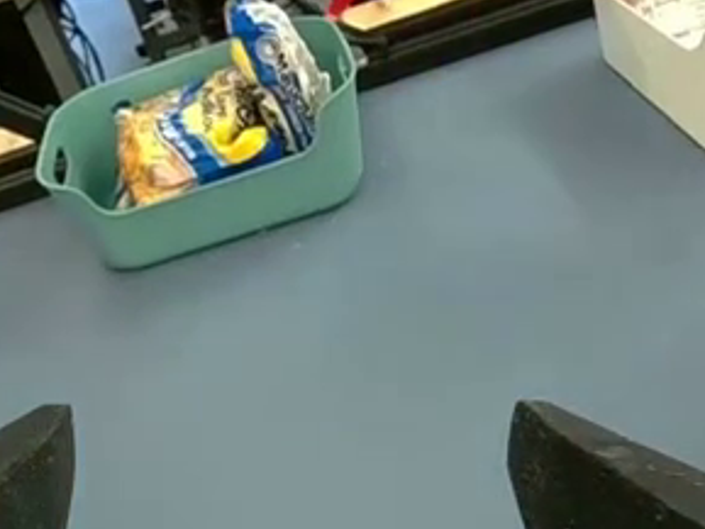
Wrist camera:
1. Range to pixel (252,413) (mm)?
388 millimeters.
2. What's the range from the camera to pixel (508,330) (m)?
0.398 meters.
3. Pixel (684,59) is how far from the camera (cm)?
45.7 centimeters.
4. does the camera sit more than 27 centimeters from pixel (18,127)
Yes.
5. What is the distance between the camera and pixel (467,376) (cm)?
37.9 centimeters.
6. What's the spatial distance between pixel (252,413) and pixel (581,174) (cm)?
23.9 centimeters.
